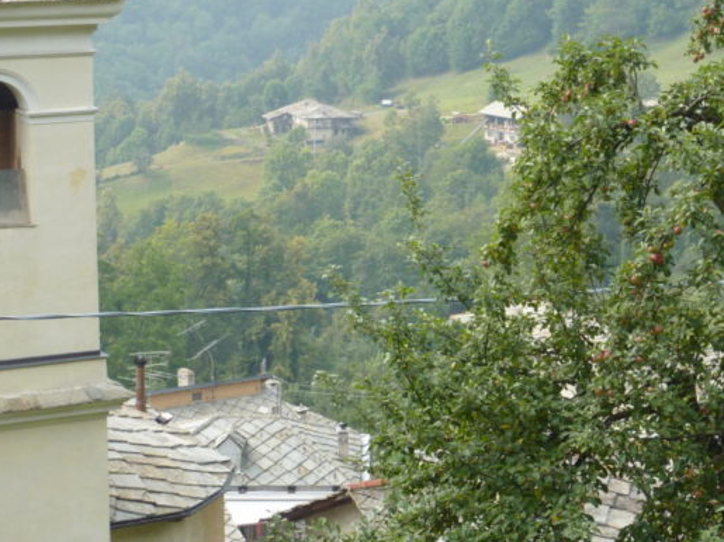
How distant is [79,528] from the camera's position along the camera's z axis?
1056 cm

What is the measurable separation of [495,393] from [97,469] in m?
3.35

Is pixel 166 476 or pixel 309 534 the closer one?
pixel 309 534

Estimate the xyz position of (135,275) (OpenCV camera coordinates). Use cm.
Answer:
(-751, 16, 5255)

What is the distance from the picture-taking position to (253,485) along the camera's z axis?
106ft

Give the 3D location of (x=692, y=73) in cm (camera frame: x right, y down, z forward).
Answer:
(178, -107, 854)

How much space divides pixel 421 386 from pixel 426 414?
172 millimetres

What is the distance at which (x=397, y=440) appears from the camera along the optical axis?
8.70 metres

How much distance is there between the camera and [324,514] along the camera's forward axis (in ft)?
54.9

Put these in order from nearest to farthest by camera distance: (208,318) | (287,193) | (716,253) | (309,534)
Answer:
(716,253) → (309,534) → (208,318) → (287,193)

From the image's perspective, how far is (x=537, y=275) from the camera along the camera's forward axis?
8.72 m

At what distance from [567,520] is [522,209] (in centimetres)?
181

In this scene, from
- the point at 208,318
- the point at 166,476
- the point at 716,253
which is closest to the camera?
the point at 716,253

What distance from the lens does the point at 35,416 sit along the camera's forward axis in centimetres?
1028

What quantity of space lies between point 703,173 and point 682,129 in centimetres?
46

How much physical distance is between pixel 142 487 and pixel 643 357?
188 inches

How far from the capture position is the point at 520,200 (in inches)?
339

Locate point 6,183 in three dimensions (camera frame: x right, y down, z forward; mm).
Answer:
(-2368, -585, 10541)

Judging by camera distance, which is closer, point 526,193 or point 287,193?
point 526,193

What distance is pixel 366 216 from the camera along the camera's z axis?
7255 centimetres

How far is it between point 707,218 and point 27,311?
15.5 feet

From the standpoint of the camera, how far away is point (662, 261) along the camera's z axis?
7860 millimetres

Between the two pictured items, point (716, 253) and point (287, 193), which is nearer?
point (716, 253)
